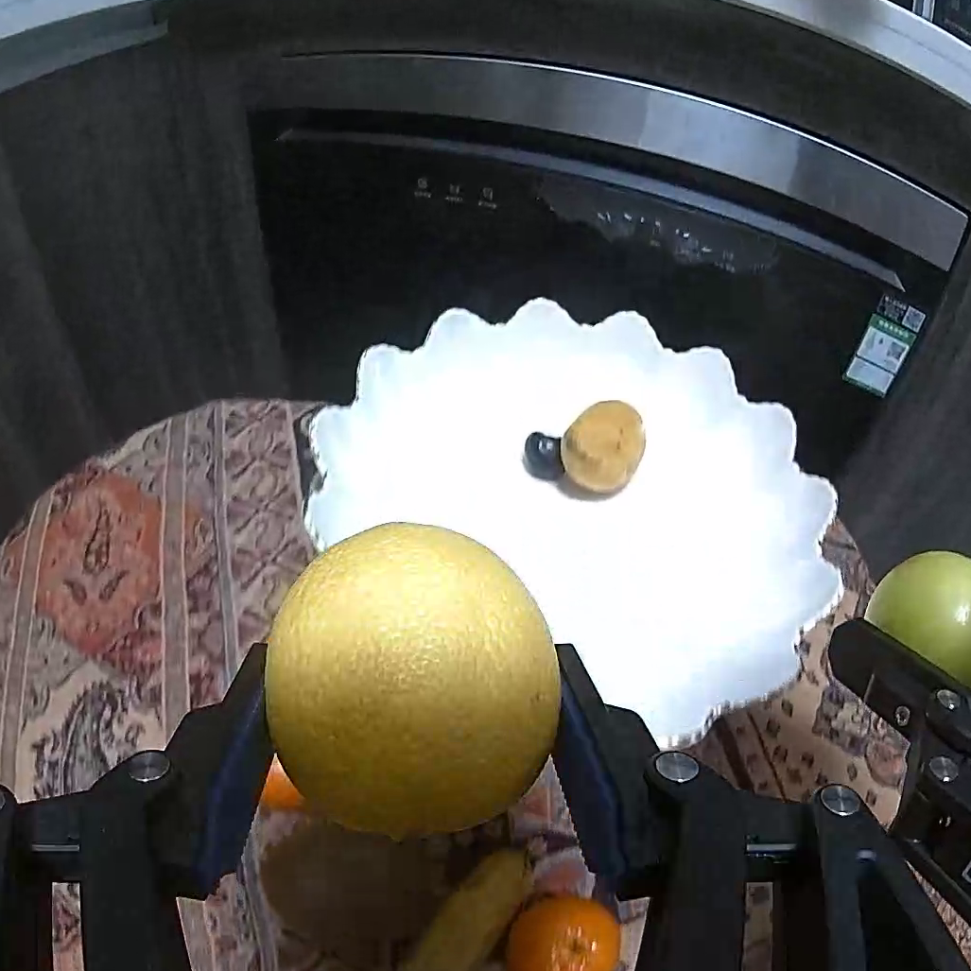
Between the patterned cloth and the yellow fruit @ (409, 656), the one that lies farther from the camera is the patterned cloth.
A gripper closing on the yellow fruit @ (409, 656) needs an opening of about 4.9 cm.
